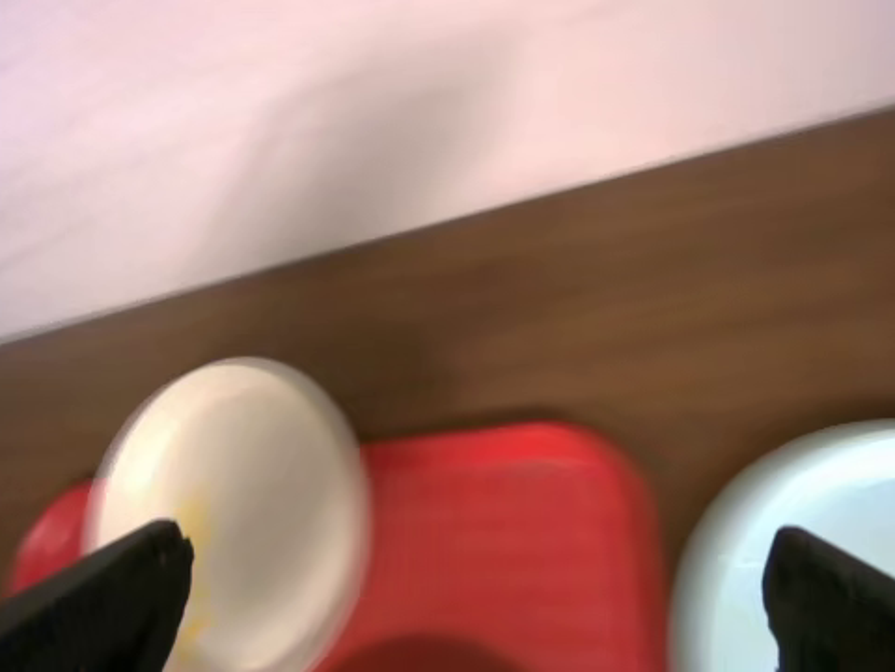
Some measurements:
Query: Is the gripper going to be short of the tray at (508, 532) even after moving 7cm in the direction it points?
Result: Yes.
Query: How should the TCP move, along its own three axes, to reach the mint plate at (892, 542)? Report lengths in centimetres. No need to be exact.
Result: Go 17cm right, 10cm down and 11cm forward.
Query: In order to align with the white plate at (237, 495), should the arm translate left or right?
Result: Going by the photo, left.
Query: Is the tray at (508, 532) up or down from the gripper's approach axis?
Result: Move down.
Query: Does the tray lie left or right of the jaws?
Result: Confirmed: right.
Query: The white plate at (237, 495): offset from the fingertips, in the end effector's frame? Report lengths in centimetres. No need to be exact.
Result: You'd move 14cm left, 17cm down and 22cm forward.
